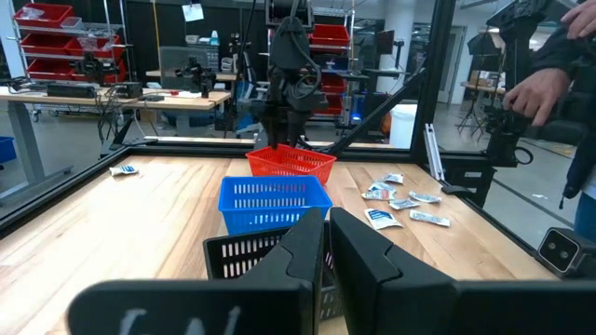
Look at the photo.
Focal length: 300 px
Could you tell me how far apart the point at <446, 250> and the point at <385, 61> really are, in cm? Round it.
Somewhere around 311 cm.
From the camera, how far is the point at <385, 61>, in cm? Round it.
Estimated at 318 cm.
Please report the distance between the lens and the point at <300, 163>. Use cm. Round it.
63 cm or so.
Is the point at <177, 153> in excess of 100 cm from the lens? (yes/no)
no
